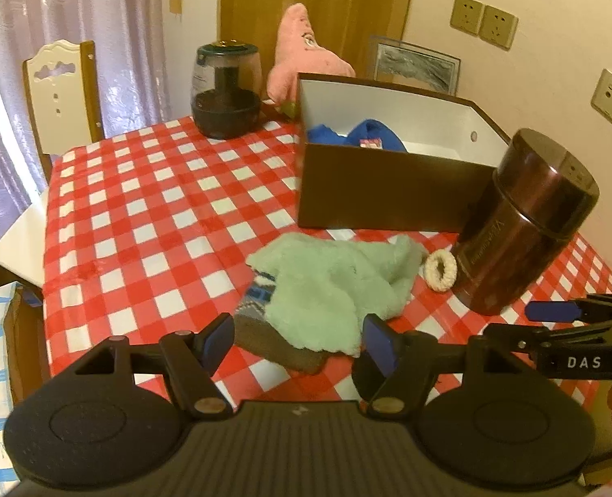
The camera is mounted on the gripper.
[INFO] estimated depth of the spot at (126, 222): 0.340 meters
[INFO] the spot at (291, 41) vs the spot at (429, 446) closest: The spot at (429, 446)
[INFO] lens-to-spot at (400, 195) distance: 0.334 meters
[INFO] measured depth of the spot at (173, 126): 0.508 meters
